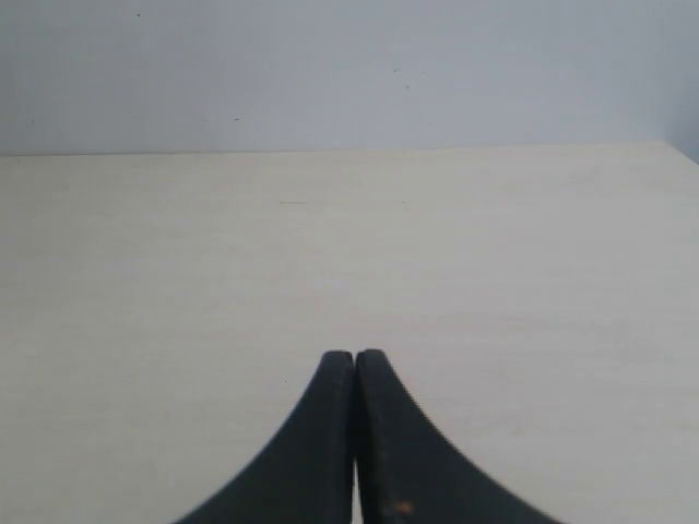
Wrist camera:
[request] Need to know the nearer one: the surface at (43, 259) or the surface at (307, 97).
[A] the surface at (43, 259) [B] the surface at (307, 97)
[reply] [A]
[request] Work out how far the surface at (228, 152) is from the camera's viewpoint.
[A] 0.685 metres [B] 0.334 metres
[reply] [A]
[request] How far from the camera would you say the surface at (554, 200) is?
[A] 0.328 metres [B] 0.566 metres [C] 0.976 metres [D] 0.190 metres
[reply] [B]
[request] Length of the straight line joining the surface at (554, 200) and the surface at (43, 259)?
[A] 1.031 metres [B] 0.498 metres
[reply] [B]
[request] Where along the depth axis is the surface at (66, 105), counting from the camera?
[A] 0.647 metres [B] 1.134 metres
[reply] [A]
